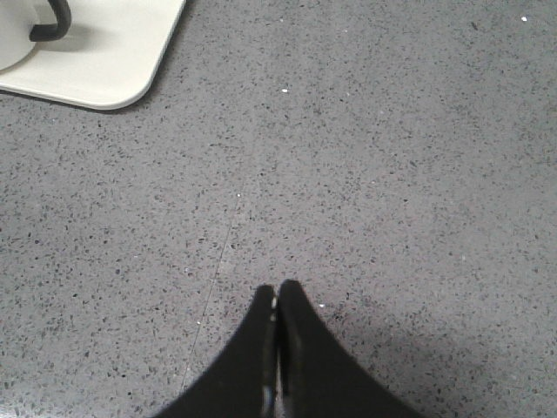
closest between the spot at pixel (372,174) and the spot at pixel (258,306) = the spot at pixel (258,306)
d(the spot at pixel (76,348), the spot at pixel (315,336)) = 220 mm
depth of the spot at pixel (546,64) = 388 mm
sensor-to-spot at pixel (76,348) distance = 255 mm
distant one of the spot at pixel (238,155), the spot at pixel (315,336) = the spot at pixel (238,155)
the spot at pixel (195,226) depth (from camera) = 295 mm
